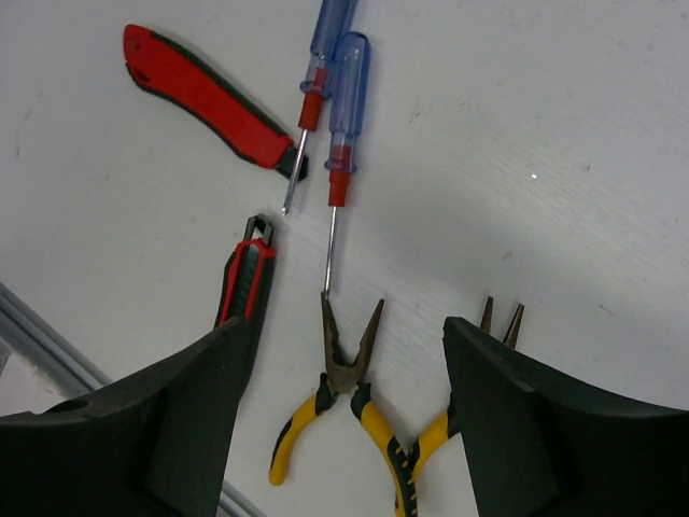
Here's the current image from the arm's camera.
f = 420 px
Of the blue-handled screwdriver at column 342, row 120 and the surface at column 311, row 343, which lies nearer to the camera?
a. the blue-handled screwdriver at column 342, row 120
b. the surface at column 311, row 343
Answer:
a
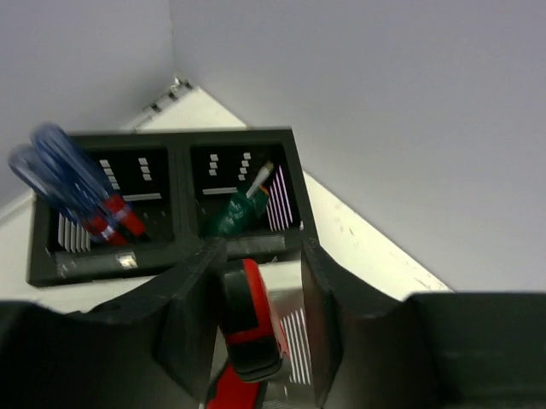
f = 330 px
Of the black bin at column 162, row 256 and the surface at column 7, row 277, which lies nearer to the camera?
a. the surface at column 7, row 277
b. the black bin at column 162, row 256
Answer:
b
